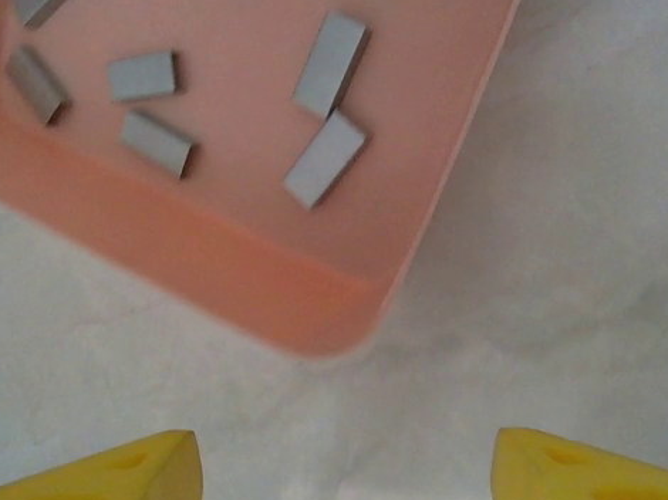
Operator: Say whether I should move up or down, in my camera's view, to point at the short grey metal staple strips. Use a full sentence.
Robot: Seen from the hand camera, aiming at the short grey metal staple strips calls for a shift up.
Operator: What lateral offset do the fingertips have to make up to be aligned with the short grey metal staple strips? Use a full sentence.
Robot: To line the gripper up with the short grey metal staple strips, it needs to move 0.4 centimetres to the left.
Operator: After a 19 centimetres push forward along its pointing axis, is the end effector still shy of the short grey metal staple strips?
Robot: No
